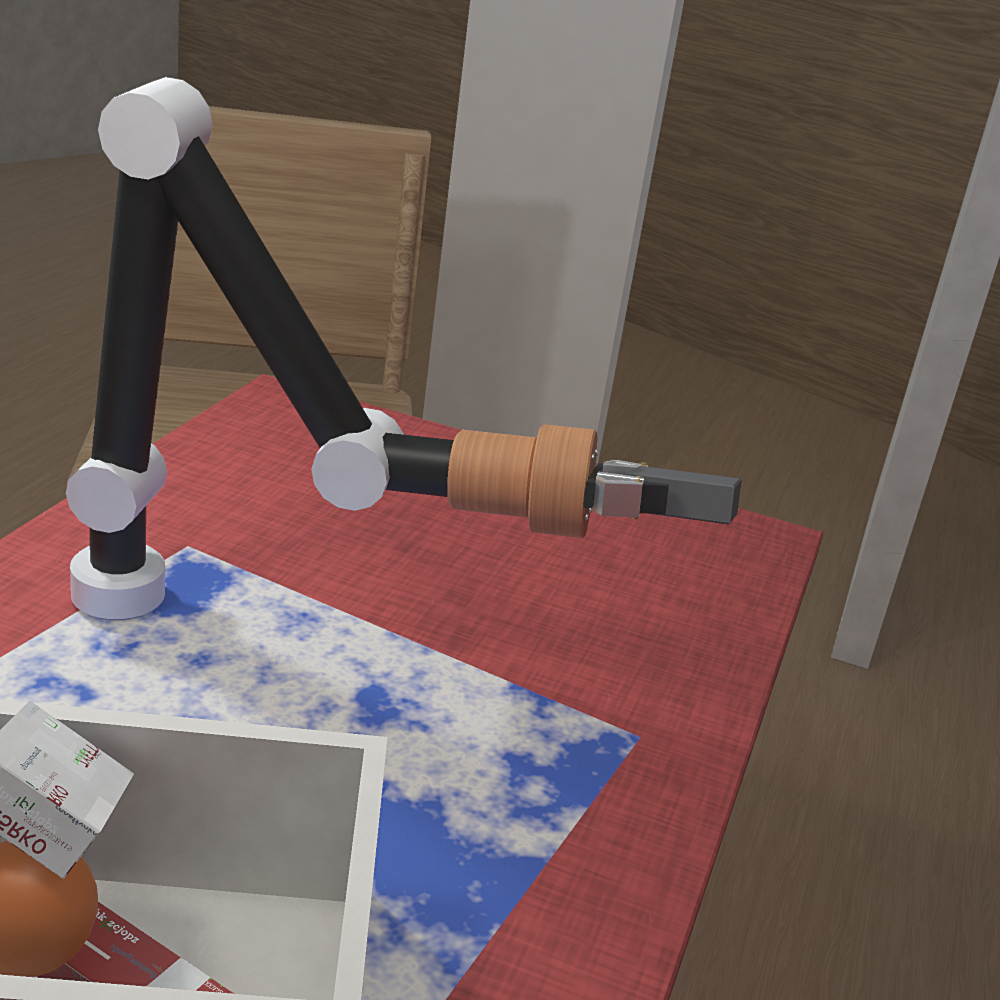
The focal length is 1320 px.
Q1. Could you estimate how far the block @ (696,494) is from the camera? Roughly is fine. Tell me briefly.
A1. The block @ (696,494) lies at roughly 3 ft from the camera.

Q2. Is pixel (767,811) out past 14 ft from the camera? Reply YES or NO.
A2. NO

Q3. What's the depth to pixel (589,281)? Roughly is fine. Tell me briefly.
A3. The camera's distance to pixel (589,281) comes out to 8 ft.

Q4. How much distance separates the camera from pixel (969,236)? Roughly is fine. Tell me briefly.
A4. Pixel (969,236) has a depth from the camera of 7 ft.

Q5. Depth reading at pixel (12,969)? Roughly is fine. Tell me briefly.
A5. The z-distance from the camera to pixel (12,969) is 2 ft.

Q6. Estimate how far from the lens pixel (733,0) is. Roughly is fine. Tell me briefly.
A6. The z-distance from the camera to pixel (733,0) is 11 ft.

